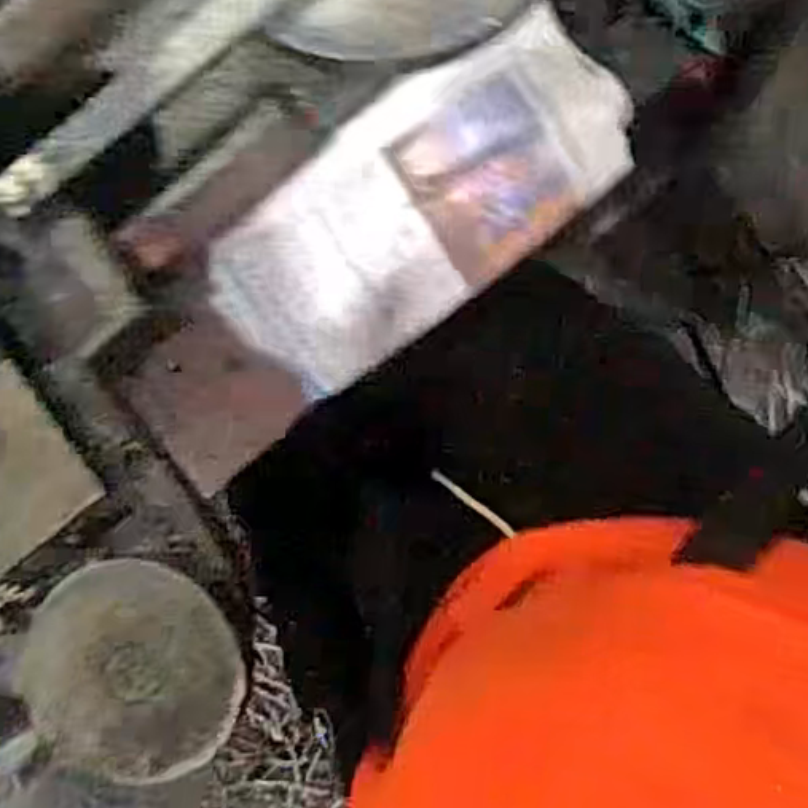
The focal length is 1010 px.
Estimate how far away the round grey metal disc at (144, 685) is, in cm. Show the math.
Edges: (14, 670), (247, 670)
Real size ≈ 10.3 cm
Size in the image = 247 − 14 = 233 px
Distance from the camera = focal length × real size ÷ size in the image = 1010 × 10.3 ÷ 233 = 44.6 cm
